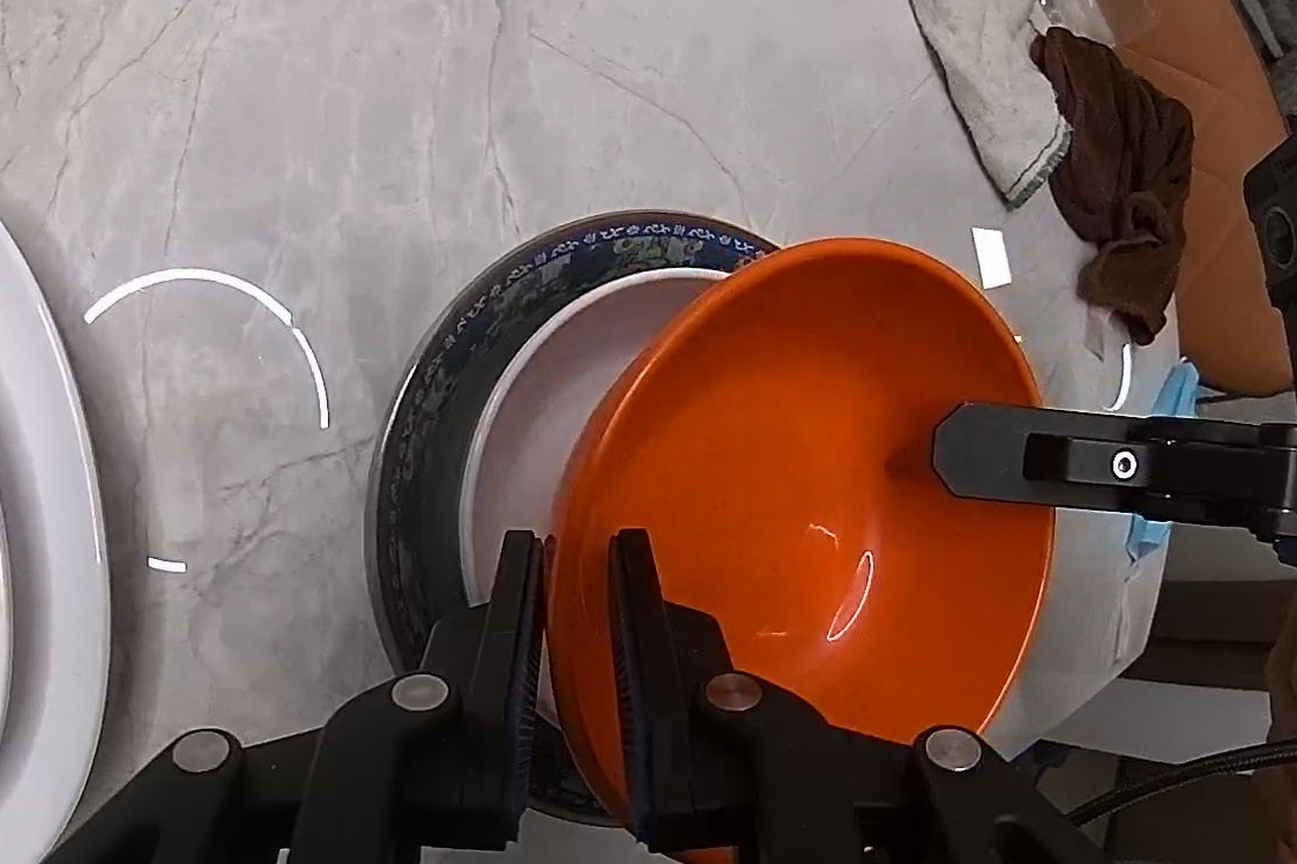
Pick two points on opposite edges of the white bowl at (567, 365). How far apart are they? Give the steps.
True span ≈ 6.6 cm
Edge pixels: (459, 547), (651, 270)
Span in pixels = sqrt((651 - 459)^2 + (547 - 270)^2) = 337 px
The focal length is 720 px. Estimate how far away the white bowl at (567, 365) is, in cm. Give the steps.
Distance = focal length * true span / span in pixels = 720 * 6.6 / 337 = 14.1 cm
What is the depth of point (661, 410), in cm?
13.2
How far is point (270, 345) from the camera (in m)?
0.18
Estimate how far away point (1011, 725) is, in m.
0.28
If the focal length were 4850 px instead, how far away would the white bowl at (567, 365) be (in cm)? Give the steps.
Distance = focal length * true span / span in pixels = 4850 * 6.6 / 337 = 95.0 cm
